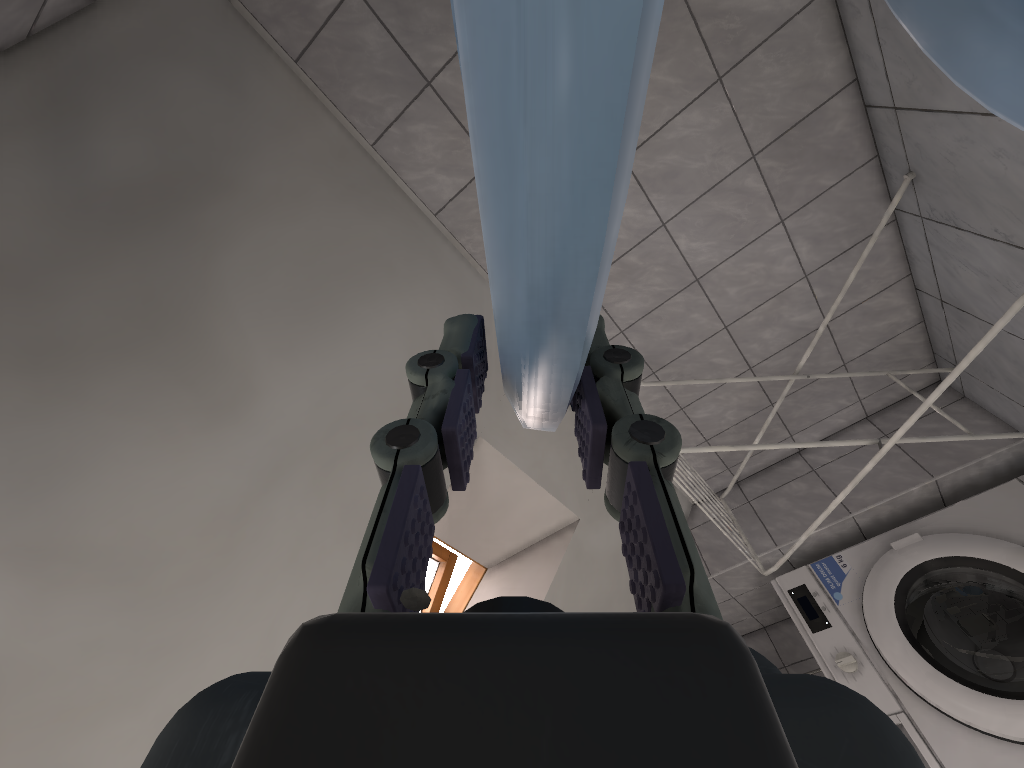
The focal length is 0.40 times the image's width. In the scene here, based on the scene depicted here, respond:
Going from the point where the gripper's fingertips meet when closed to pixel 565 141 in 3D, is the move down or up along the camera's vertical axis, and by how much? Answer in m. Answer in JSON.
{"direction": "up", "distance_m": 0.021}

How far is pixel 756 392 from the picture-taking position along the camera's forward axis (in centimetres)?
150.2

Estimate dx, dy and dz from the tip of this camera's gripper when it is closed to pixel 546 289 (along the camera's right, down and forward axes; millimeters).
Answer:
(1, -9, -75)

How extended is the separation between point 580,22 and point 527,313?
1.55 inches

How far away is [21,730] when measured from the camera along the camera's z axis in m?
0.67

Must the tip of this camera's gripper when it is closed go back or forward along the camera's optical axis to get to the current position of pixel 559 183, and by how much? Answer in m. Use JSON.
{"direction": "back", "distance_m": 0.090}

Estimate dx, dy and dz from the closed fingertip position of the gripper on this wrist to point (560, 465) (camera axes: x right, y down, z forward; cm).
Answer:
(14.9, 26.2, 123.1)

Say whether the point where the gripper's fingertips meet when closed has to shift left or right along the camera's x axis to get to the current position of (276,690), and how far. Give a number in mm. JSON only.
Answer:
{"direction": "left", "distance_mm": 18}

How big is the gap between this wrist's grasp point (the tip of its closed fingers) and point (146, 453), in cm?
90.5

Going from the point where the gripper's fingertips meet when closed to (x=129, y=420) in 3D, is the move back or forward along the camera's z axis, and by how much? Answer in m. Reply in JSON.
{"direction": "forward", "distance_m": 0.609}

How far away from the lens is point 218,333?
831 millimetres

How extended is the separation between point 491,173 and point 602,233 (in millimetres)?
18

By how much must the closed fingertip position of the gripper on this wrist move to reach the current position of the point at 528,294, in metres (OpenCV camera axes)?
(-0.001, -0.009, -0.073)

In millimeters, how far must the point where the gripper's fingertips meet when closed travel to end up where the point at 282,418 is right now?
895

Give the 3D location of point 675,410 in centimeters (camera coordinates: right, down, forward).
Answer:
(57.5, 9.3, 152.7)

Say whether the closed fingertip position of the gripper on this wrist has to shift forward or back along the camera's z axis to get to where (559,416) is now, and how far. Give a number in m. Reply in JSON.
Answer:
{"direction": "back", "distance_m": 0.029}

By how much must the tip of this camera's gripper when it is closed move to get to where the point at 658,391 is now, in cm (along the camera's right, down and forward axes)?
(49.3, 3.0, 133.4)

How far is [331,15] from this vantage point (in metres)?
0.88

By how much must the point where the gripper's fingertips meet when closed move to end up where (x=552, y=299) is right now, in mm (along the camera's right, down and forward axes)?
(2, -8, -74)
